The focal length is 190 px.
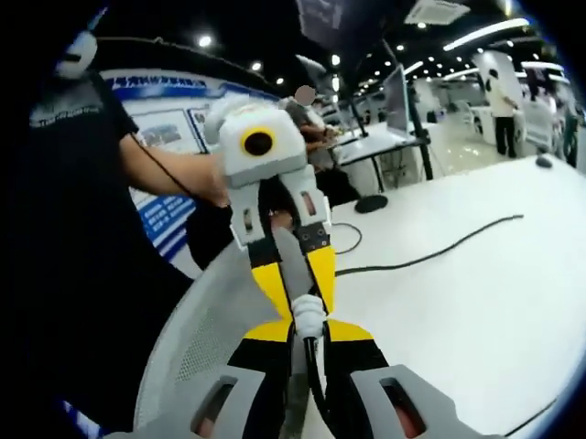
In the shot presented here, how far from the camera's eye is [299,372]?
21.9cm

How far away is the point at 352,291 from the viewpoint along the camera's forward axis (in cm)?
31.7

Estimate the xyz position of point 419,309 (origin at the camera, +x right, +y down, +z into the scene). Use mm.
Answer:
(174, 121, 227)

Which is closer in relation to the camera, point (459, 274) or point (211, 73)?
point (459, 274)

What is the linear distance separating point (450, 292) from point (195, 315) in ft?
1.200

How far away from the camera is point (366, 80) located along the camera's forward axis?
156.95 inches

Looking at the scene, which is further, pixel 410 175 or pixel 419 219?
pixel 410 175

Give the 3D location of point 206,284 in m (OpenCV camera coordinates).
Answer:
(-0.132, 0.081, 0.238)

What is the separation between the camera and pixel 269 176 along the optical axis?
0.170m

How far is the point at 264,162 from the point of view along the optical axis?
6.01 inches

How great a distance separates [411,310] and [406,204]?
0.336 metres

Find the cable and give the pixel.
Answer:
(312, 368)

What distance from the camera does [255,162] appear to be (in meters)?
0.150

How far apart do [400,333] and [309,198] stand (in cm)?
21.8

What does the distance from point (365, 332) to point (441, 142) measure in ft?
7.336

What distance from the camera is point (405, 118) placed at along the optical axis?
1.519 ft

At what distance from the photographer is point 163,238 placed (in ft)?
3.934

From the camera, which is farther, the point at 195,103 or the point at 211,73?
the point at 211,73
